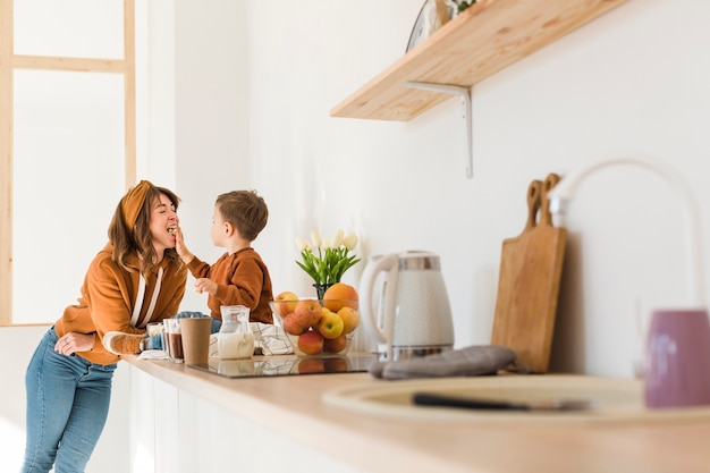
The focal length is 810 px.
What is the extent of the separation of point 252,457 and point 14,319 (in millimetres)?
3022

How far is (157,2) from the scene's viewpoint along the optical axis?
3859 mm

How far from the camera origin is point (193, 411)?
2457 mm

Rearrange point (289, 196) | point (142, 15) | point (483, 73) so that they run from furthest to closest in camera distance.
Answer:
point (142, 15), point (289, 196), point (483, 73)

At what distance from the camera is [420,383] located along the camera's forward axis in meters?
0.99

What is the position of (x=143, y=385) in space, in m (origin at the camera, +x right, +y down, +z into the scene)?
(-0.90, 0.63, 3.46)

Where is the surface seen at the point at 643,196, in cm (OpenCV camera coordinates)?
(40, -6, 114)

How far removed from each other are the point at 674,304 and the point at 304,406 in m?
0.52

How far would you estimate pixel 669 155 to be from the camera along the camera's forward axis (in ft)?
3.55

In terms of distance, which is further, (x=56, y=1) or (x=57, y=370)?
(x=56, y=1)

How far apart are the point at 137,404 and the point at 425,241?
2366mm

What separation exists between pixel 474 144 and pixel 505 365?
58cm

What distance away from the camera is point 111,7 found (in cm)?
452

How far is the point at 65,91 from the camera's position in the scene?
179 inches

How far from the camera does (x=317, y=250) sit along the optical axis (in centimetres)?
257

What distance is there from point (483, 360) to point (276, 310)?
2.68ft

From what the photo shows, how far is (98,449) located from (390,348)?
303cm

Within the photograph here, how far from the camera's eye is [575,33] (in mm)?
1301

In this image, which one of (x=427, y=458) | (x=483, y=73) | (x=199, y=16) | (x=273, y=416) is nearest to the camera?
(x=427, y=458)

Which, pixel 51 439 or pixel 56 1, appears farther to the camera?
pixel 56 1

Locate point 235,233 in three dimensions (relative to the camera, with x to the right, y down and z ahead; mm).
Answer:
(-373, -11, 2533)

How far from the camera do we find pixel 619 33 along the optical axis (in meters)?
1.19
